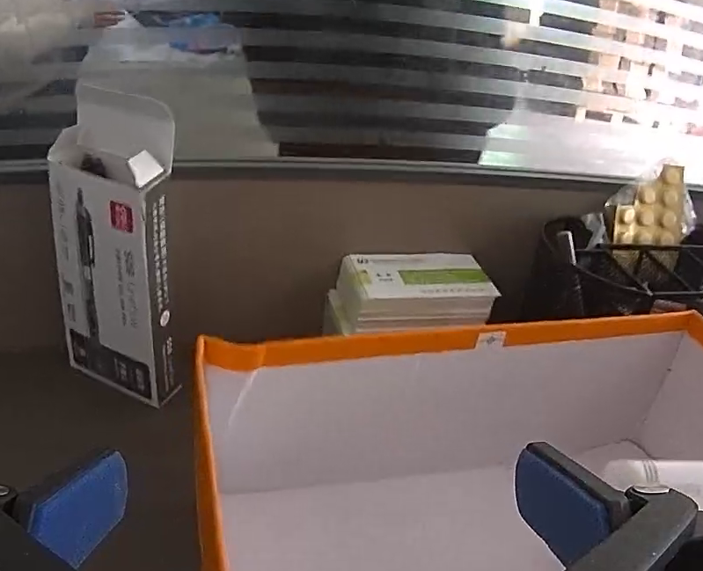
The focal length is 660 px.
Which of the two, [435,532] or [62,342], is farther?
[62,342]

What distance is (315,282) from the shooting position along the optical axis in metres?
0.448

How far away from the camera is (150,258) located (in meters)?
0.339

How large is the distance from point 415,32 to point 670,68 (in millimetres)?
207

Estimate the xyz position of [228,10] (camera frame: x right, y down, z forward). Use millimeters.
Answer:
(-70, -159, 351)

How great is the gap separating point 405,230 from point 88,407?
0.782 ft

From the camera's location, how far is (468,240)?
0.459 m

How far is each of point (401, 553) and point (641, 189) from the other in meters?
0.325

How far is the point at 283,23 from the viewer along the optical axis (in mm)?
363

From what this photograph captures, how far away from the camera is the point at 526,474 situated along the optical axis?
13.2 centimetres

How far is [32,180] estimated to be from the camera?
36.4cm

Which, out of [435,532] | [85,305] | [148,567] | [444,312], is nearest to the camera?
[148,567]

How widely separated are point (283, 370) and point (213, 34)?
201 millimetres

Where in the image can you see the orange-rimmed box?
[217, 479]

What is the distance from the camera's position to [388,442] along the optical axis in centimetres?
33.7

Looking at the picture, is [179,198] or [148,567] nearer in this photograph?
[148,567]

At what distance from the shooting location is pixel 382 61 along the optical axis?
388 mm

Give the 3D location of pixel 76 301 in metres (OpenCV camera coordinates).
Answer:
(-0.168, 0.009, 0.377)
